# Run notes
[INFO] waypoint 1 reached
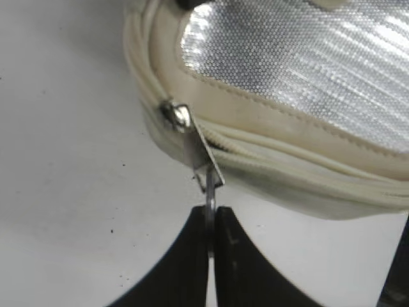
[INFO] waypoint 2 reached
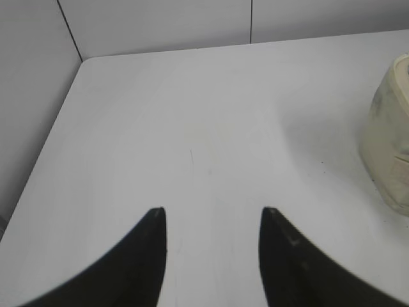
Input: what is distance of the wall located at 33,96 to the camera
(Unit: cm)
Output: approximately 53.8 centimetres
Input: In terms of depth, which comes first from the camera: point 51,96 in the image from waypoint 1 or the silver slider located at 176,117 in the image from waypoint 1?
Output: the silver slider located at 176,117 in the image from waypoint 1
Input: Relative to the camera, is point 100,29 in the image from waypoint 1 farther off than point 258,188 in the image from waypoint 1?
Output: yes
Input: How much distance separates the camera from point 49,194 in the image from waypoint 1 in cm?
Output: approximately 22.6 centimetres
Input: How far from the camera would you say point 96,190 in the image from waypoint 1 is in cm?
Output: approximately 23.1 centimetres
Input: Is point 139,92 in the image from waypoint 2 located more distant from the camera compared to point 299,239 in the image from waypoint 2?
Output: yes
